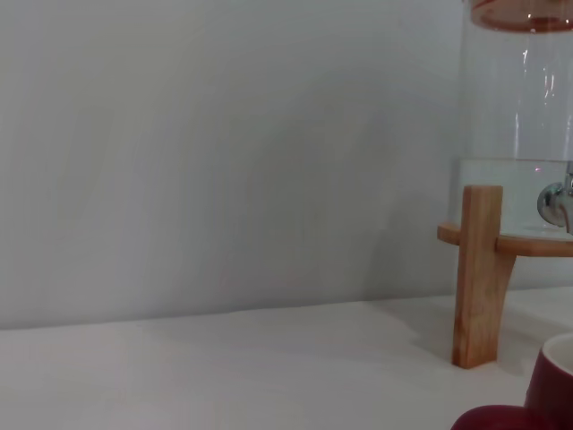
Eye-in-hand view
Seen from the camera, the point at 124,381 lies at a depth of 38 centimetres.
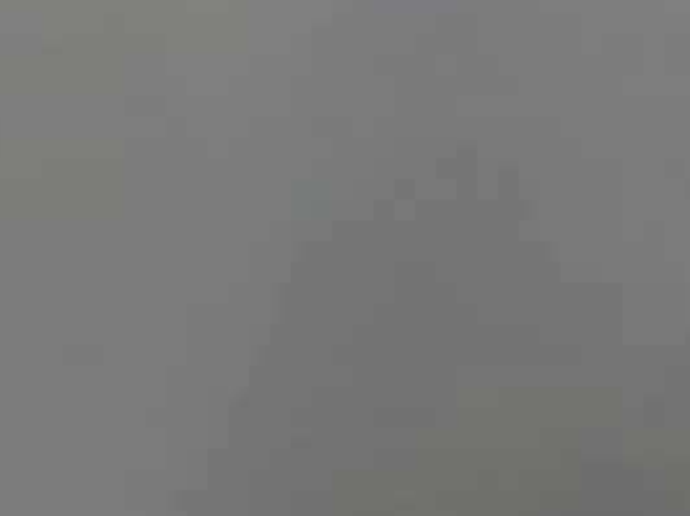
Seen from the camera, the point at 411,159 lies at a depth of 60 centimetres.
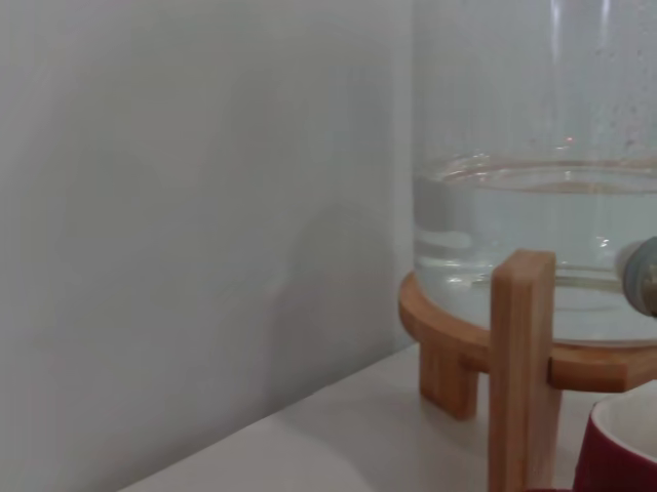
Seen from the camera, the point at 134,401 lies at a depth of 34 centimetres.
